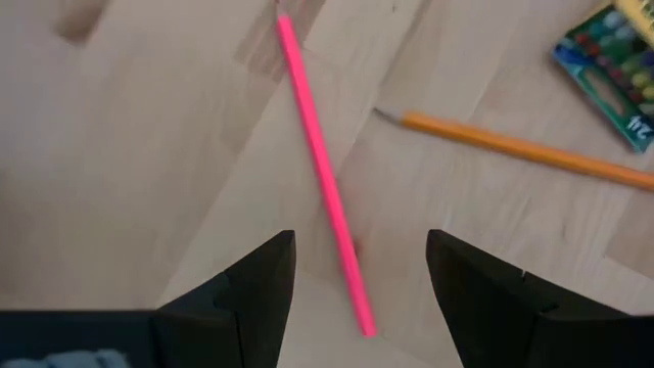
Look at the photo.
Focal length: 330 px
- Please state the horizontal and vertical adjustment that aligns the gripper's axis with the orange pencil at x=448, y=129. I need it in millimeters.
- 49 millimeters right; 24 millimeters up
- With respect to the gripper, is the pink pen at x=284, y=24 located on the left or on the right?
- left
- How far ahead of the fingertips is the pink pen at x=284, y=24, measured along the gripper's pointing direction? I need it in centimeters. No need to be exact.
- ~9 centimeters
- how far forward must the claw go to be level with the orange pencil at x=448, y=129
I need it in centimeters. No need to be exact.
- ~7 centimeters
